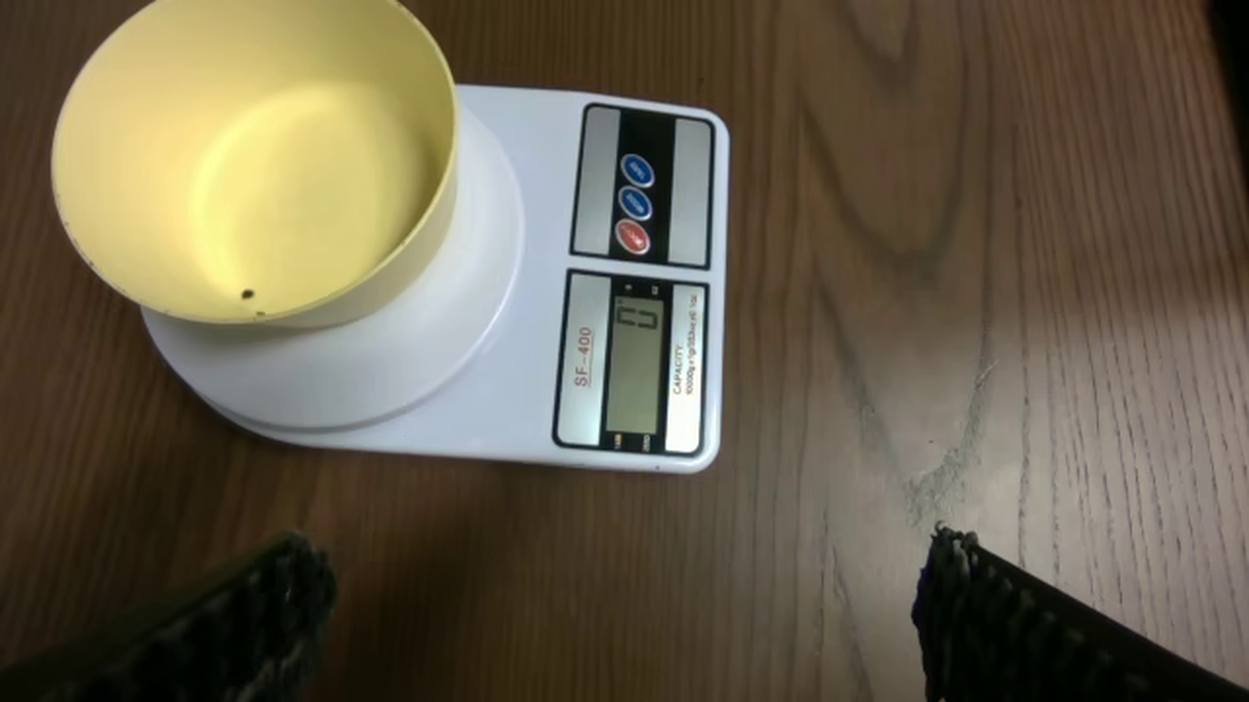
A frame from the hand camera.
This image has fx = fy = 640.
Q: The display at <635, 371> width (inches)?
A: Around 0.7 inches, I'd say.
